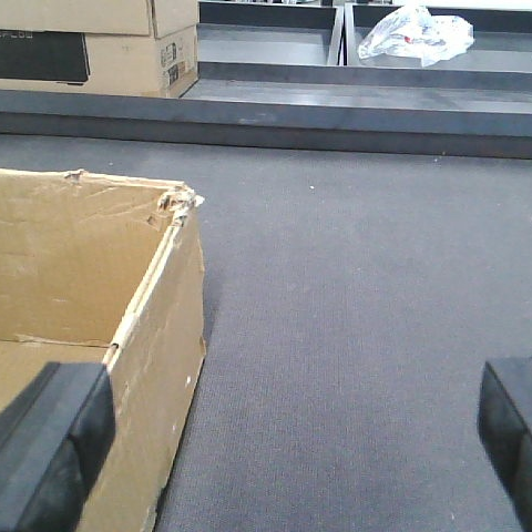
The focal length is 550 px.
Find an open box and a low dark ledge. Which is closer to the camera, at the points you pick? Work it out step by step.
Open box: at (48, 266), depth ~ 43.8 cm
Low dark ledge: at (380, 115), depth ~ 87.3 cm
Depths: 43.8 < 87.3
Closer: open box
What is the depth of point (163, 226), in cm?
42.7
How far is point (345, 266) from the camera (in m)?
0.660
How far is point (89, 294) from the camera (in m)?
0.462
